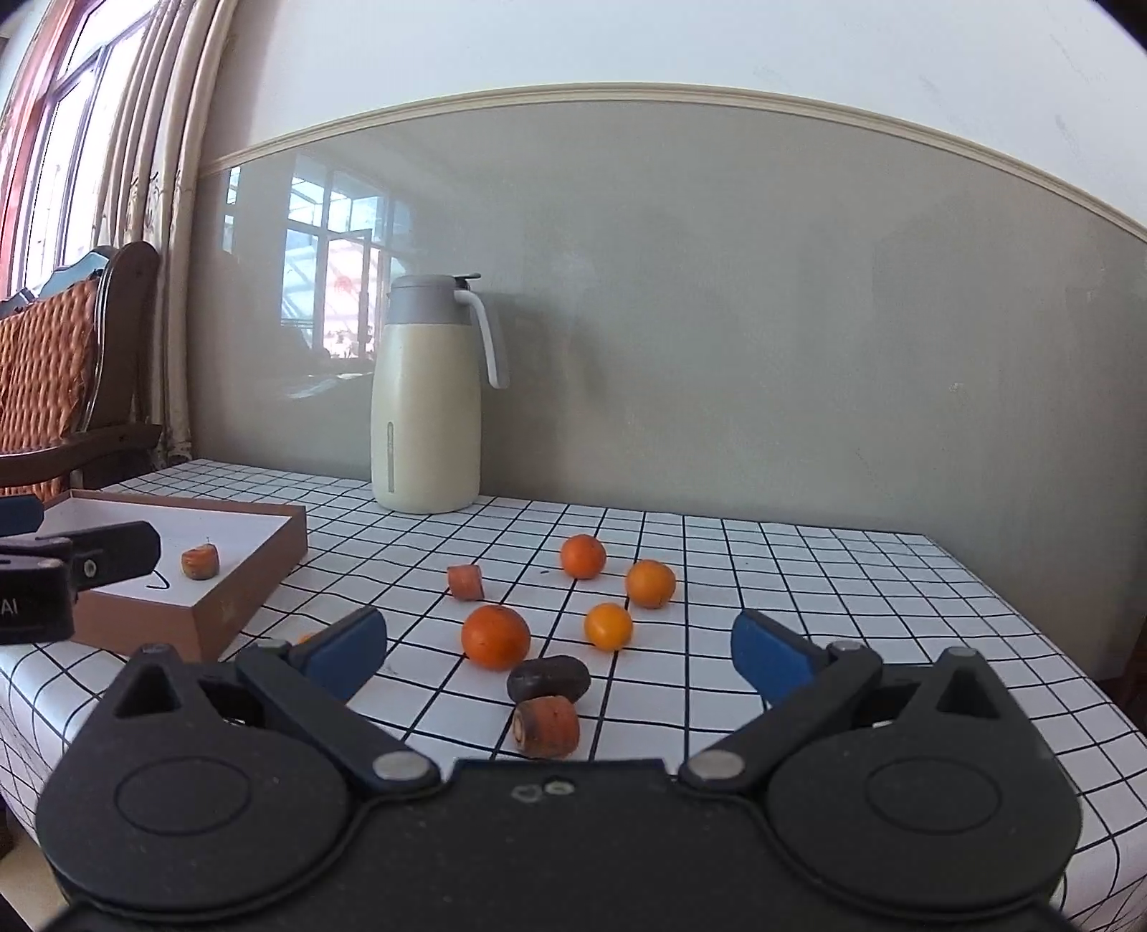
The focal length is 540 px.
Can you tell whether the orange @ (495,635) is broader than 9.4 cm? Write 1 for yes and 0 for no.

0

What is the depth value of the orange @ (495,635)? A rough figure will do.

31 cm

What's the camera depth reading for the shallow brown box @ (188,616)? A rough figure will do.

26 cm

